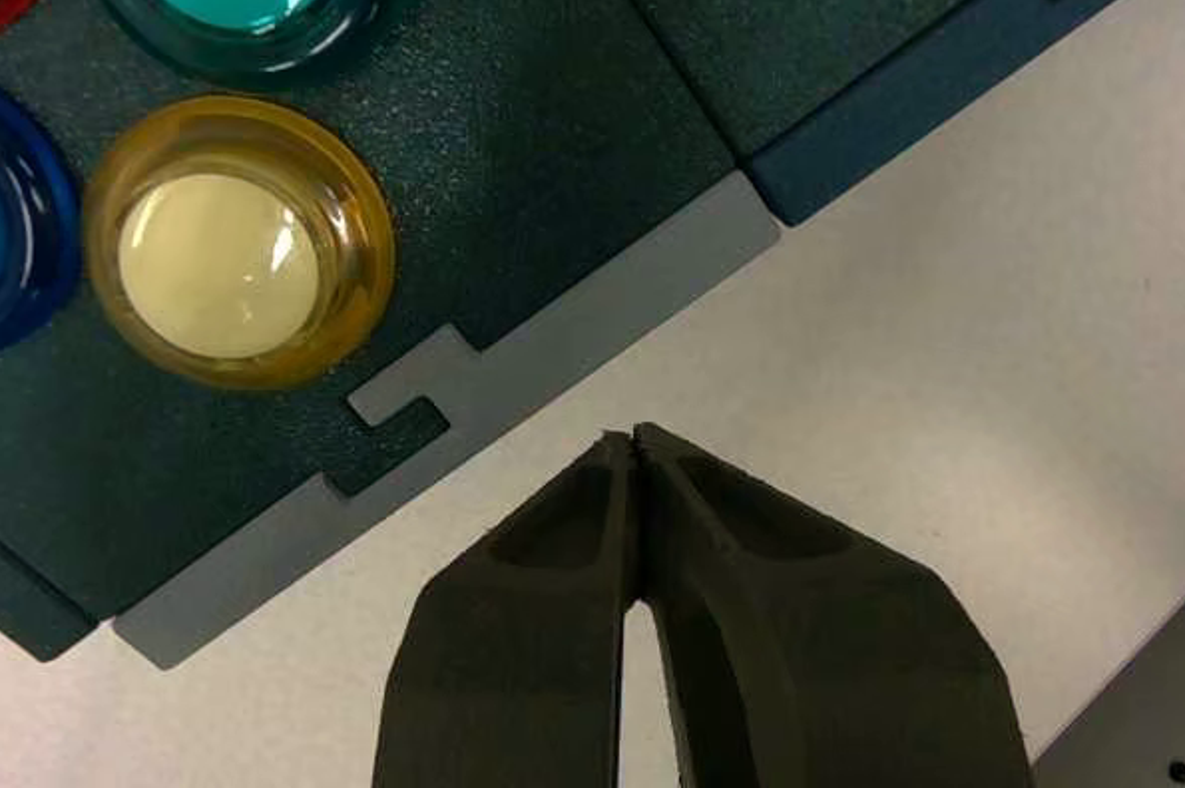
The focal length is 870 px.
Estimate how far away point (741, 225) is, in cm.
9.9
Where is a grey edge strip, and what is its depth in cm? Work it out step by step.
Location: (492, 385)
Opposite edges: (118, 630), (750, 185)
Span in pixels = sqrt((750 - 118)^2 + (630 - 185)^2) = 773 px
Actual span ≈ 9.7 cm
Distance = focal length * actual span / span in pixels = 870 * 9.7 / 773 = 10.9 cm
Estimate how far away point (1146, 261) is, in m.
0.202
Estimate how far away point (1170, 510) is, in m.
0.229
